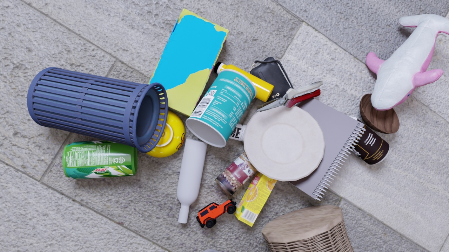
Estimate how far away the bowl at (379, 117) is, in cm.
82.4
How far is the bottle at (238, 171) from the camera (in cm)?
77.5
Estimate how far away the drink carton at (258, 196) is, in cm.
78.2
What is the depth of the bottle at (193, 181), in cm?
76.0
